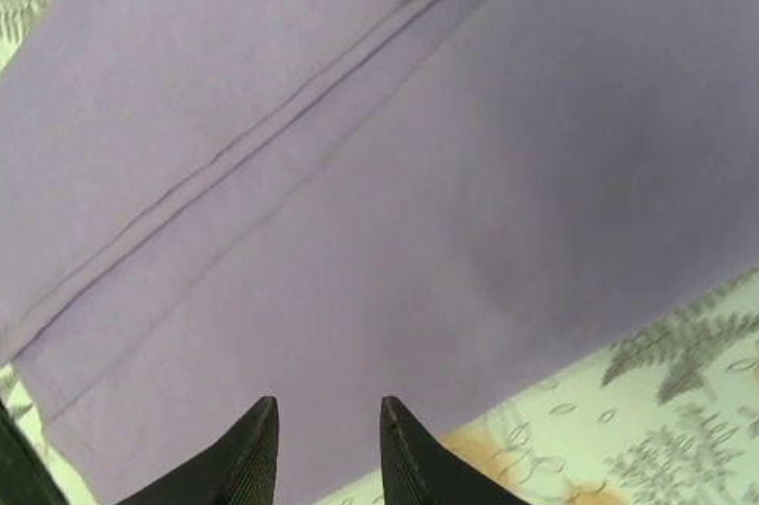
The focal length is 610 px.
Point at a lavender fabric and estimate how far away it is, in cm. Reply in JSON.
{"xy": [590, 134], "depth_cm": 19.4}
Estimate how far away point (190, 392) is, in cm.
30.0
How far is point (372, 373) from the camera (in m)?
0.254
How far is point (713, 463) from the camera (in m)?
0.208
